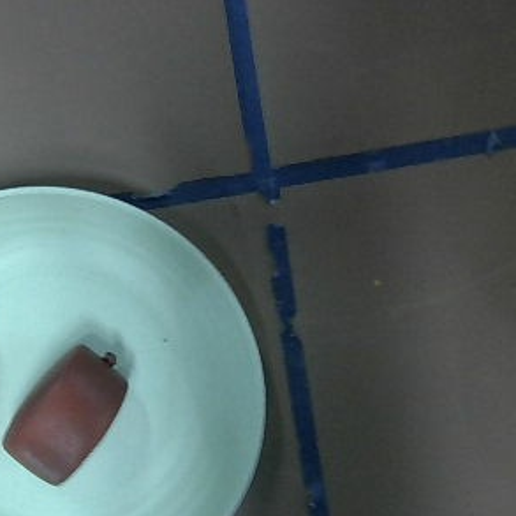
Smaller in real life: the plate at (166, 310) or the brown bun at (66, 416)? brown bun
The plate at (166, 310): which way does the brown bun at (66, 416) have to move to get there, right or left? right
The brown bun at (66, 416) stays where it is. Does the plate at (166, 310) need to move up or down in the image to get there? down
